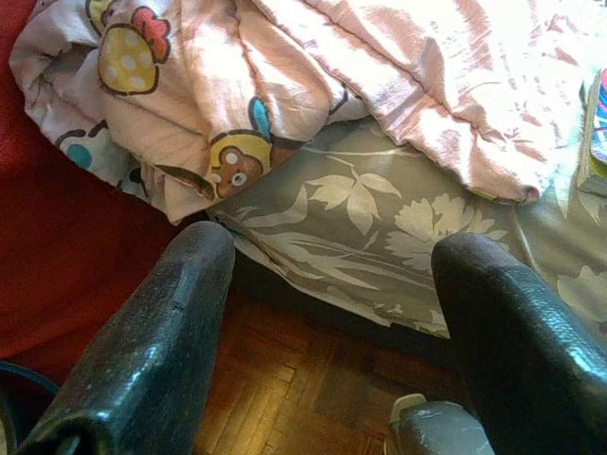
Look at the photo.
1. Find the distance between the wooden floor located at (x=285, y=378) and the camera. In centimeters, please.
67
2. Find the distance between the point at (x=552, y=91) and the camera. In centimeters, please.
35
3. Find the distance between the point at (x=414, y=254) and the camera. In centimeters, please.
37
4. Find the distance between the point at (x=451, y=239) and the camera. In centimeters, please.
10
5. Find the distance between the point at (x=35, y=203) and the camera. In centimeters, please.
44
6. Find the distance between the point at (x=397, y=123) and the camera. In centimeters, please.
34
